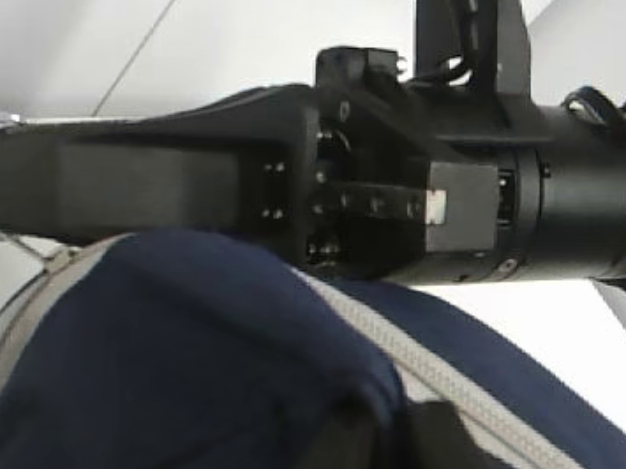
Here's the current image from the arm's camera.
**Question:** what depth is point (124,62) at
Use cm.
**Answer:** ~44.5 cm

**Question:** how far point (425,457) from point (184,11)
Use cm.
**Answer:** ~37.2 cm

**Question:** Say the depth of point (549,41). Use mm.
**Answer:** ~737 mm

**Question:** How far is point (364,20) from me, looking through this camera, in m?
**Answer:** ~0.530 m

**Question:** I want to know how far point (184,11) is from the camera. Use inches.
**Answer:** ~17.1 in

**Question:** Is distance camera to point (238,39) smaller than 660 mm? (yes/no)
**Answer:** yes

